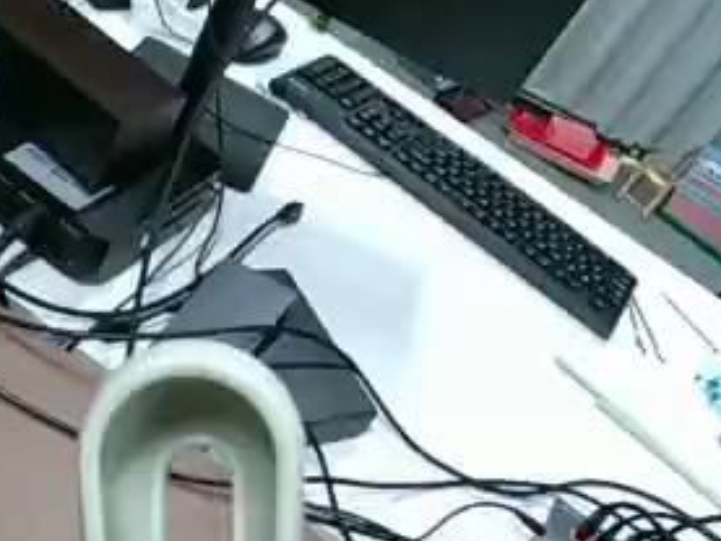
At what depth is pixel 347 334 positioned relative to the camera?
852 mm

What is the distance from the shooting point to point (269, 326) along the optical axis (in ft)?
2.36

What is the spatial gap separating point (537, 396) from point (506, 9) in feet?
1.11

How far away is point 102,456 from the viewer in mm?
132

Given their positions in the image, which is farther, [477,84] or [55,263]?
[477,84]

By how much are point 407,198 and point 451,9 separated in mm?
237

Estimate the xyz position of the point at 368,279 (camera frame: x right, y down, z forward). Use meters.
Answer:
(0.005, 0.009, 0.926)

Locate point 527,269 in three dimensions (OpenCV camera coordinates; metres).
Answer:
(0.168, 0.000, 1.057)

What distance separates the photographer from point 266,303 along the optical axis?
0.74 meters

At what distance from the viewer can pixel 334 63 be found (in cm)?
118.5

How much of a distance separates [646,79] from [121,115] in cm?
324.1

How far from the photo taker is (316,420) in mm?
721

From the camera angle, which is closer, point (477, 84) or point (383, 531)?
point (383, 531)

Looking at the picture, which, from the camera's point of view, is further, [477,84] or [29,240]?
[477,84]

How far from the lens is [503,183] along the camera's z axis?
1159mm

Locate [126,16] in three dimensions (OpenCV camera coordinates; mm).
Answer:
(-251, -271, 1072)

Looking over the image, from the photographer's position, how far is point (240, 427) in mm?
138

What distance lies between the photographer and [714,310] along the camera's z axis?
1229 mm

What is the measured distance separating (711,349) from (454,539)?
0.54 metres

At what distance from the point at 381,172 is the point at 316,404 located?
41.2 centimetres

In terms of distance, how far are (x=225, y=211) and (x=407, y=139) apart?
0.982ft
